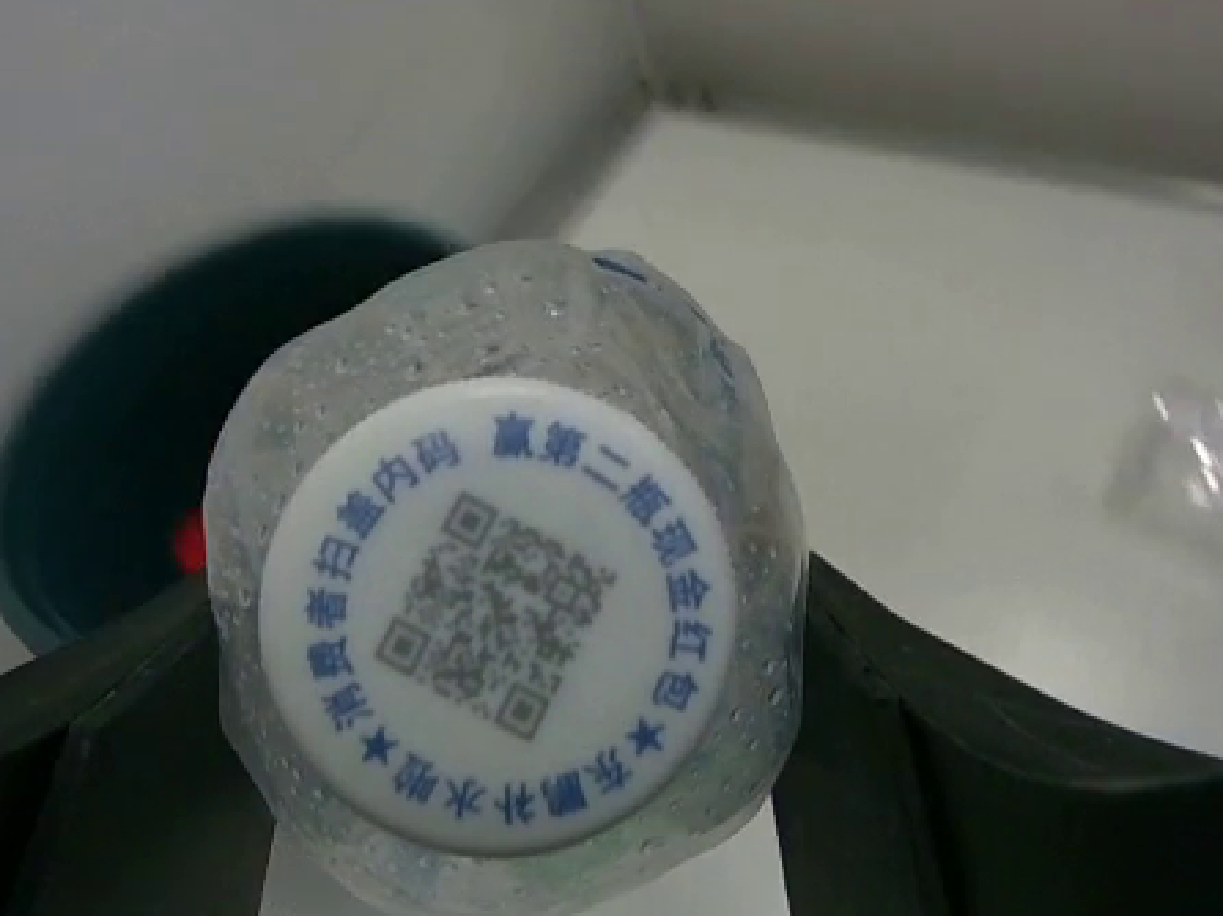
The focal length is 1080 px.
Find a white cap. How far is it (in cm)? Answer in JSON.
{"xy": [500, 582], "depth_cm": 9.6}
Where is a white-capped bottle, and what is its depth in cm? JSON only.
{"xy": [508, 522], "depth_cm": 9.6}
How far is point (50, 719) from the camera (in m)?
0.081
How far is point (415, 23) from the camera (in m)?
0.699
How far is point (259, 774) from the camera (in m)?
0.110
